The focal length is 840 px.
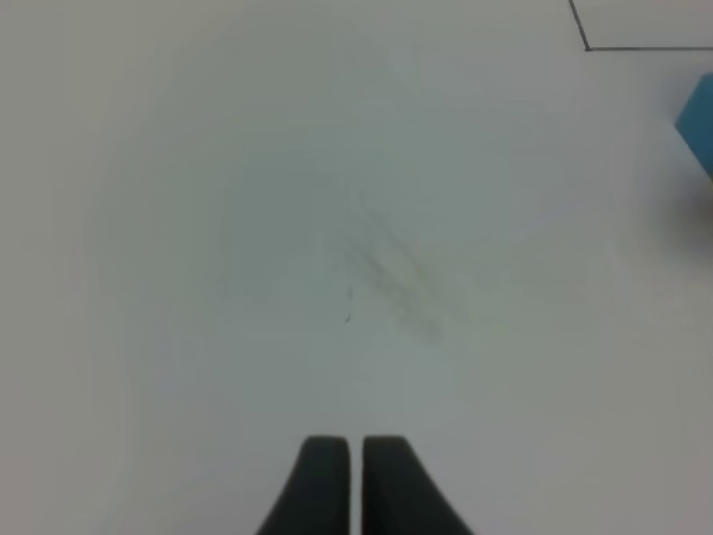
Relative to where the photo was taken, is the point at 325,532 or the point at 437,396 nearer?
the point at 325,532

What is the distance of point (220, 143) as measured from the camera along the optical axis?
449 millimetres

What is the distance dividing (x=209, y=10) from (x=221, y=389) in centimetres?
25.9

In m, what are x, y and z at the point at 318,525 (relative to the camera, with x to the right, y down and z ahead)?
(-0.004, 0.028, 0.093)

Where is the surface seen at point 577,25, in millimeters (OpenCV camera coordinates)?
(138, -151, 532)

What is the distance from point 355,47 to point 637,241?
0.20m

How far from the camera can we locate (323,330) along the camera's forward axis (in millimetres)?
386

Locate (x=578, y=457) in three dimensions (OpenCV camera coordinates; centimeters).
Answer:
(9.3, 8.0, 35.9)

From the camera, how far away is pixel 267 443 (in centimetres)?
35.0

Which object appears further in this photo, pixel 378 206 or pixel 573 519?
pixel 378 206

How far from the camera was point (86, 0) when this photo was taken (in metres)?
0.51

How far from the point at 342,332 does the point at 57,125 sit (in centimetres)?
19.6

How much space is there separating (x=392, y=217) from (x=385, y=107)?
8.0cm

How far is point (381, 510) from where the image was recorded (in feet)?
0.32

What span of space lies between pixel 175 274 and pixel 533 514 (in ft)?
0.63

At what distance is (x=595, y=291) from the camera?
0.41 meters

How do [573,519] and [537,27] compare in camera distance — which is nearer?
[573,519]

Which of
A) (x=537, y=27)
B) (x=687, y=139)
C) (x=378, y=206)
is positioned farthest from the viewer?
(x=537, y=27)

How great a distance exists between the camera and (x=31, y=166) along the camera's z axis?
0.43 m

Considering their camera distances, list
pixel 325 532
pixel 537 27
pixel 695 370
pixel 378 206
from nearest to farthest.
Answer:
pixel 325 532
pixel 695 370
pixel 378 206
pixel 537 27

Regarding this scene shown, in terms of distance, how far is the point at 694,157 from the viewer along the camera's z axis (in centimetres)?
47.4

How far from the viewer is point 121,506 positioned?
0.33 m

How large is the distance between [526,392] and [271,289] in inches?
4.92
